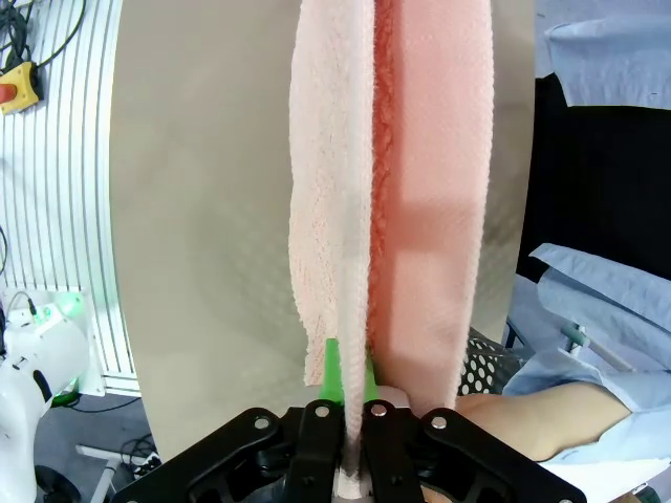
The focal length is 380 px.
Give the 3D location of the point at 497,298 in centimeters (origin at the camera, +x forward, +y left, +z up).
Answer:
(56.1, -25.1, -6.2)

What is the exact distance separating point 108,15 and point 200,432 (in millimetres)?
749

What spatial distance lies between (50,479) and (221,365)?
7.551 feet

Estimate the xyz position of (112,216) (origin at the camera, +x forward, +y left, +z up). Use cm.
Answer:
(45.2, 30.5, 5.7)

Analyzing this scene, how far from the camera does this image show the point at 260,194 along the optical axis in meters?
0.47

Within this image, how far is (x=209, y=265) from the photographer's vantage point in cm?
48.9

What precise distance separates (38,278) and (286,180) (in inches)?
22.25

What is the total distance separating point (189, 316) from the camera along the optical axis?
0.51 m

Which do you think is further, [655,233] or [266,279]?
[266,279]

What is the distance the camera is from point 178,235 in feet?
1.55

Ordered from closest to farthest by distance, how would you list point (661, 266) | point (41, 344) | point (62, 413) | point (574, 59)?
point (661, 266) < point (574, 59) < point (41, 344) < point (62, 413)

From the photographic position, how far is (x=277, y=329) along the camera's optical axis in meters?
0.53

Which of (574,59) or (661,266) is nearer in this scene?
(661,266)

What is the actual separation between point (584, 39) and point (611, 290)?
0.32m

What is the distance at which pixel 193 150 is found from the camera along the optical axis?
1.460 ft

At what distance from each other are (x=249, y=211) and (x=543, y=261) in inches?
16.25

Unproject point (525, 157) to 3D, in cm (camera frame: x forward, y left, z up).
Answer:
(50.3, -27.8, 14.9)

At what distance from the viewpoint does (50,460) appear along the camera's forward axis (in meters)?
1.61

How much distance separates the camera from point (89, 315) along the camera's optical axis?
62.8cm

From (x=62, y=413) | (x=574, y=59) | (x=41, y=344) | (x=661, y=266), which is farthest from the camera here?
(x=62, y=413)

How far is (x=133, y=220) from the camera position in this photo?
45.8 cm

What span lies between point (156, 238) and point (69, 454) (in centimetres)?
209.1

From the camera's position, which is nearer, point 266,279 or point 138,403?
point 266,279
